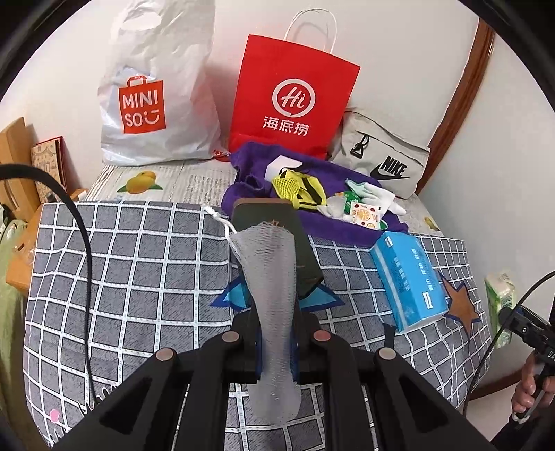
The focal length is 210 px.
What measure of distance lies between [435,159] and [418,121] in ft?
0.58

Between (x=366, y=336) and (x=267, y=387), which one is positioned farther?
(x=366, y=336)

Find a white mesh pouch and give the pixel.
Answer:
[272, 295]

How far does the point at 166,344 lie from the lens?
0.18 m

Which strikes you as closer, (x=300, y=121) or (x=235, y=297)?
(x=235, y=297)

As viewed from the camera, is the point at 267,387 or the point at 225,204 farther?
the point at 225,204

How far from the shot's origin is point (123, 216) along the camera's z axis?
0.809 feet

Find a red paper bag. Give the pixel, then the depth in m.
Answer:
(295,101), 0.353 m

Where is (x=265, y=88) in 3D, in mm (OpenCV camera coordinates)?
(-15, -291, 331)

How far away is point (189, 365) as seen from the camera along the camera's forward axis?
0.211 ft

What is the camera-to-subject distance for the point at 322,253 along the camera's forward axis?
1.036 feet

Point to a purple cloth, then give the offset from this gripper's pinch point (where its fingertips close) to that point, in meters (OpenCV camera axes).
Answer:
(332,226), offset (0.092, -0.058, 0.190)

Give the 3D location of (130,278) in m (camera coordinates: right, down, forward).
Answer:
(-0.172, 0.045, 0.213)

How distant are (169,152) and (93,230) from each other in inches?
7.60

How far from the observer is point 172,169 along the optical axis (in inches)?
14.18

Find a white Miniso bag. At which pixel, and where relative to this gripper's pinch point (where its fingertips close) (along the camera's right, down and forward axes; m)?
(156, 101), offset (-0.181, -0.251, 0.109)

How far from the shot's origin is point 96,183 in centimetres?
29.0

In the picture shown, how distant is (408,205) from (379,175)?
154 mm

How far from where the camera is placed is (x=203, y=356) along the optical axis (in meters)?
0.07

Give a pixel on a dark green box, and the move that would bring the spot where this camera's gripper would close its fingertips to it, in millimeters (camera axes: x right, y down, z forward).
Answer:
(263, 213), offset (-12, -68, 121)

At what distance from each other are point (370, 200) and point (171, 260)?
15.33 inches

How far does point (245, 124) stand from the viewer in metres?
0.39
